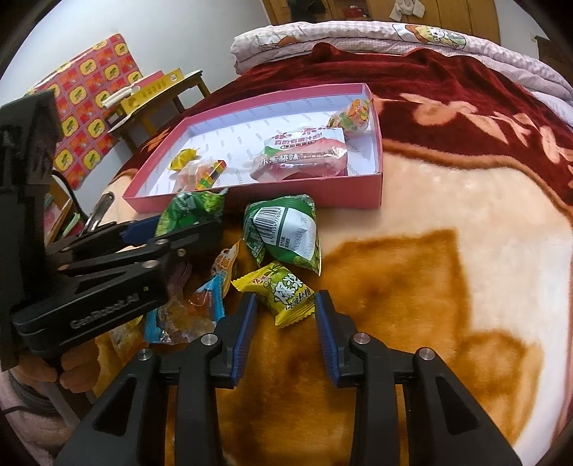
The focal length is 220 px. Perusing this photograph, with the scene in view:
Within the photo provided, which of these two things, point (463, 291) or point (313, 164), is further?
point (313, 164)

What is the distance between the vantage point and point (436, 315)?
0.097 m

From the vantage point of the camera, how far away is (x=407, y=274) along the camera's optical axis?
11.6cm

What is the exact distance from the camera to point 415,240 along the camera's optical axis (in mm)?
125

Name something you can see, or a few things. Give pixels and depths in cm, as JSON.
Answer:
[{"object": "yellow-green candy packet", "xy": [282, 291], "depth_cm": 11.5}, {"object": "pink tray", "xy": [376, 189], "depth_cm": 12.9}, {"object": "orange-blue packet", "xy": [201, 308], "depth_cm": 12.3}, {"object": "wooden stool", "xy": [158, 103], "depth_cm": 88.8}]

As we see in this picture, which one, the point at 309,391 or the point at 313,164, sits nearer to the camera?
the point at 309,391

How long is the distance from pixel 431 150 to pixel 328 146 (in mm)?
109

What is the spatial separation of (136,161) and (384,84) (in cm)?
52.0

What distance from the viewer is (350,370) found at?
6.4cm

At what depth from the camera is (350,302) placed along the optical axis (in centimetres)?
11.8

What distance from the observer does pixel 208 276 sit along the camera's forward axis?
0.503 feet

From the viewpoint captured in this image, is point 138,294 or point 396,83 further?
point 396,83

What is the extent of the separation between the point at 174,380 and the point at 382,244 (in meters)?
0.132

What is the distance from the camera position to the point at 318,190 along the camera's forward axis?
0.450 ft

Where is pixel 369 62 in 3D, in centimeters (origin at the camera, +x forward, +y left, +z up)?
(42.8, -22.7, 49.0)

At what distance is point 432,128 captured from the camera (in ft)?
0.580

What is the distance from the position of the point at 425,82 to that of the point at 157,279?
50.2 cm

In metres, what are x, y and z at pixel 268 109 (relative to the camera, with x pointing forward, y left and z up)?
(0.257, 0.025, 0.175)
